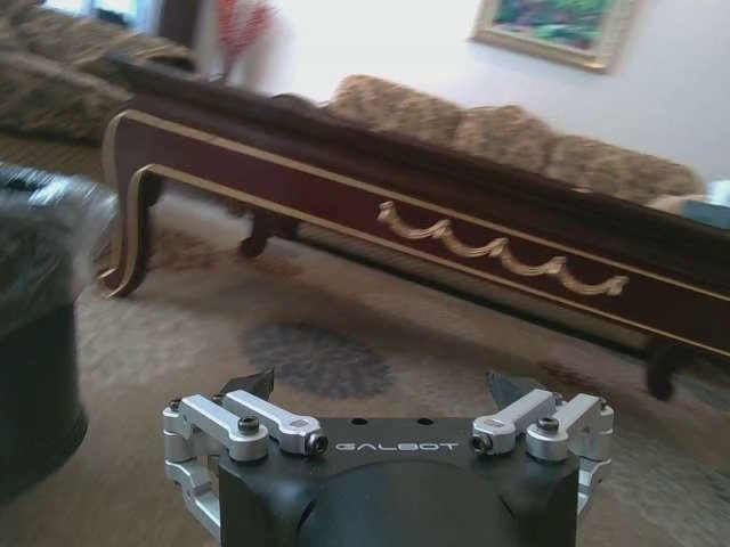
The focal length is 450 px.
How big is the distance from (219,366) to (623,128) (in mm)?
2701

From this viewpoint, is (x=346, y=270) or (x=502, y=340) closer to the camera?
(x=502, y=340)

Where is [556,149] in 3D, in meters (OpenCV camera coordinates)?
(1.070, -0.690, 2.418)

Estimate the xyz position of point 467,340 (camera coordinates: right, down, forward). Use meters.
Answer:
(0.342, 0.203, 1.421)

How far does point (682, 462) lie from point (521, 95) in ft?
7.383

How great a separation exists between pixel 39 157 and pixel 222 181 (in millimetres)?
697

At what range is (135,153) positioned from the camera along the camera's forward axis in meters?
0.953

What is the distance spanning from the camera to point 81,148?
1329mm

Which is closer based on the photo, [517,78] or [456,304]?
[456,304]

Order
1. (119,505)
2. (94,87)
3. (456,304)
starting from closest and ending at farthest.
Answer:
(119,505) → (94,87) → (456,304)

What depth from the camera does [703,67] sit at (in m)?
2.430

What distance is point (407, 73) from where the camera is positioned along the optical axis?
2.804 meters

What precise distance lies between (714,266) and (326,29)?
2.780 meters

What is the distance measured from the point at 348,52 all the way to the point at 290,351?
2.486 meters

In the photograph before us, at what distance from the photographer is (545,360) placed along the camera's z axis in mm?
1454

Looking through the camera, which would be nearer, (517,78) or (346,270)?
(346,270)

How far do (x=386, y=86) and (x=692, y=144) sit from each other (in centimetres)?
176.4

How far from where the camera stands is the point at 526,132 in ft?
8.007

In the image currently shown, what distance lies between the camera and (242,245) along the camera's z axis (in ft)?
5.516

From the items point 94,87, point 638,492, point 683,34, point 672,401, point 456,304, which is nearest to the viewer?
point 638,492

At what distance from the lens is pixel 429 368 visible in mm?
1110

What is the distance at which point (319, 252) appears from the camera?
1.959m

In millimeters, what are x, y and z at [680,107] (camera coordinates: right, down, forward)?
(1803, -950, 2485)
